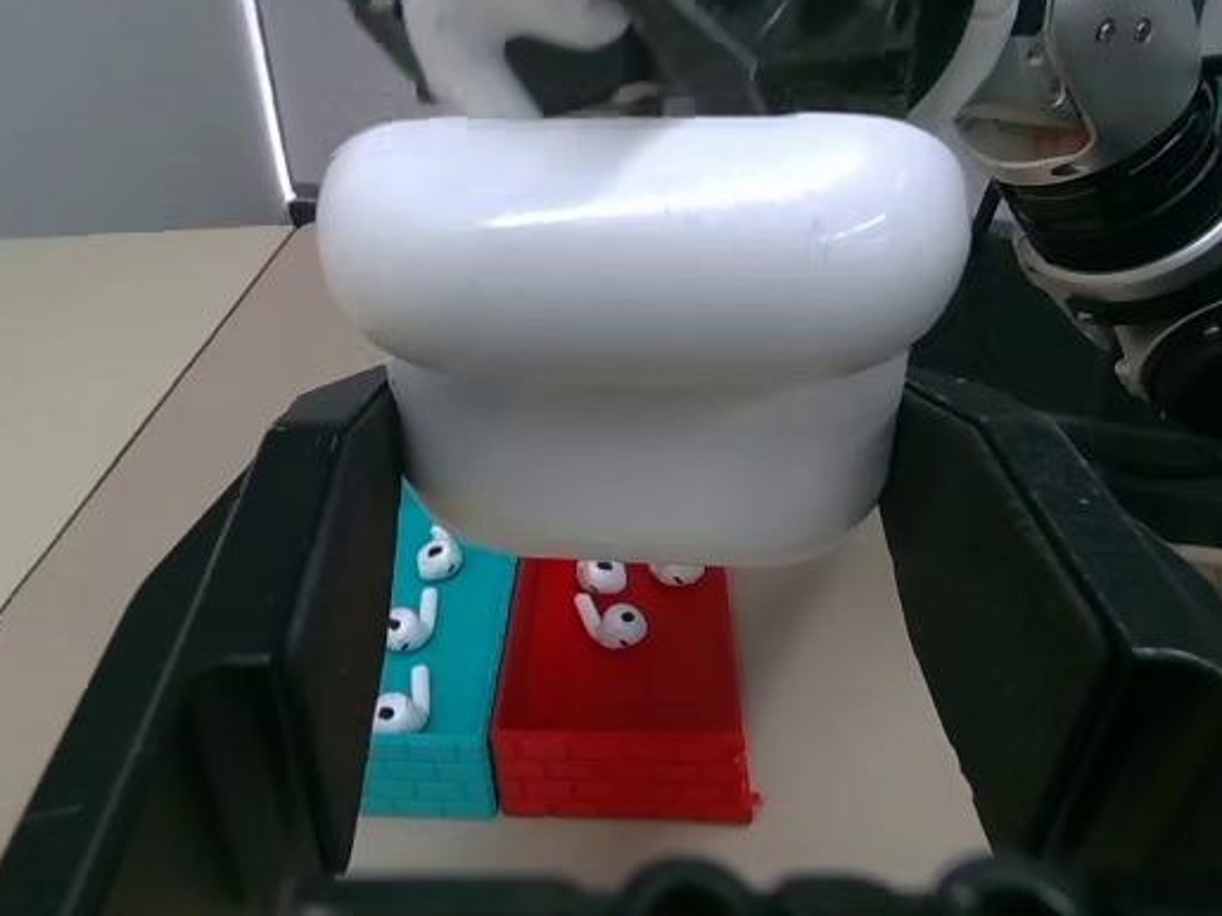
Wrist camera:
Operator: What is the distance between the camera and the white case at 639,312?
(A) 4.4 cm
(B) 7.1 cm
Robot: B
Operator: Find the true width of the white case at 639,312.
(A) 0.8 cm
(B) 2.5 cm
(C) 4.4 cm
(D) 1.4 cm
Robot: C
